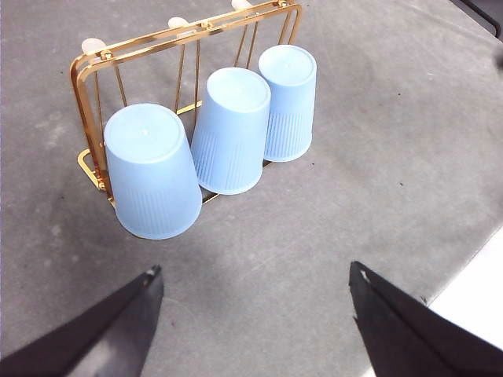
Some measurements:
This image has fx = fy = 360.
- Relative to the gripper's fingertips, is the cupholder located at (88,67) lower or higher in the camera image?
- higher
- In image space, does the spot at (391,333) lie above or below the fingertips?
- below
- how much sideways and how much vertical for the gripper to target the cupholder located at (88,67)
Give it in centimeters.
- left 12 centimetres / up 6 centimetres
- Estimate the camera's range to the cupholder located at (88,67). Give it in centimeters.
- 25 centimetres
